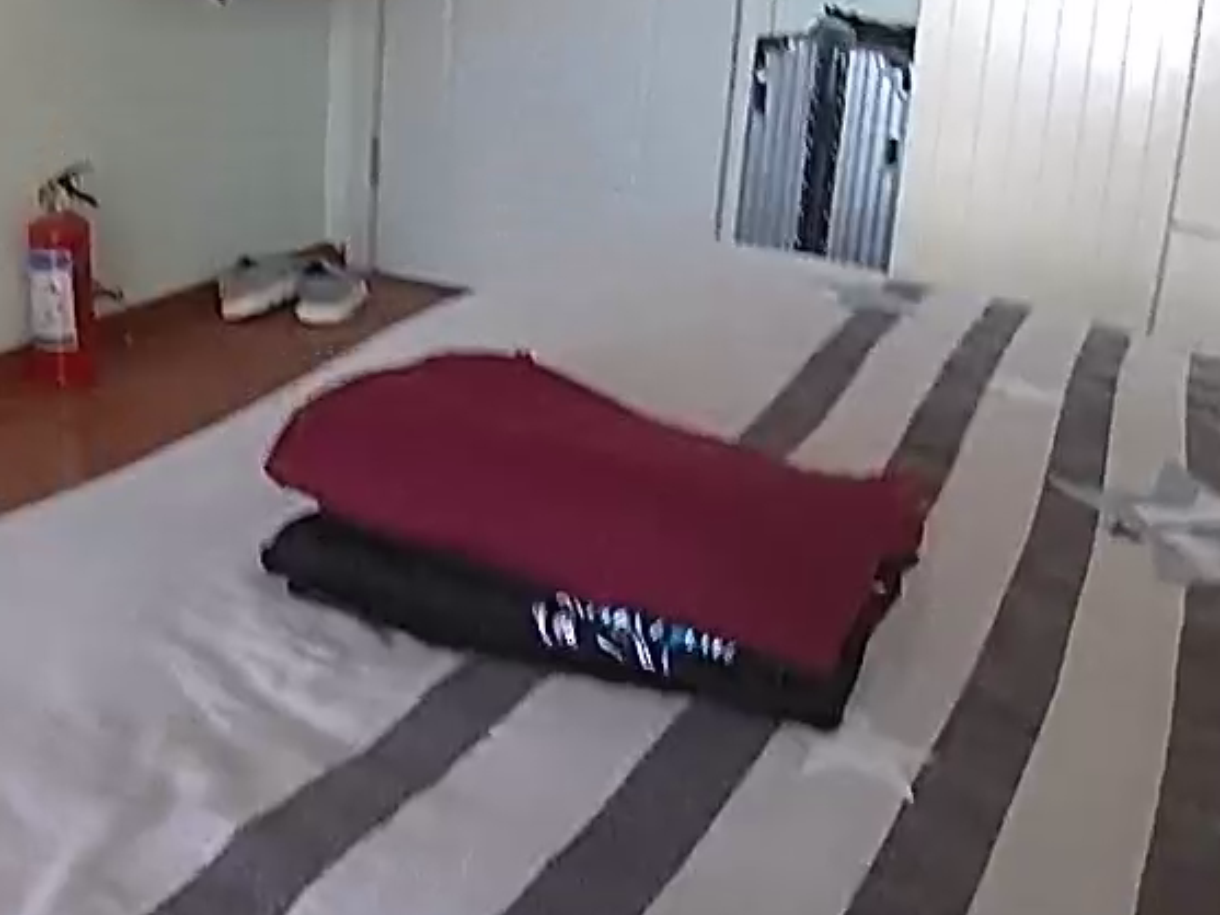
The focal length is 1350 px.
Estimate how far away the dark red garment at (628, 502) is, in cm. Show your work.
Physical span ~ 28.5 cm
Opposite edges: (315, 402), (893, 587)
Span in pixels = sqrt((893 - 315)**2 + (587 - 402)**2) = 607 px
Depth = focal length * physical span / span in pixels = 1350 * 28.5 / 607 = 63.4 cm
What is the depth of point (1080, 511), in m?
0.79
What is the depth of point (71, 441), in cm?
203.3
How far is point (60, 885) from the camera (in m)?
0.44
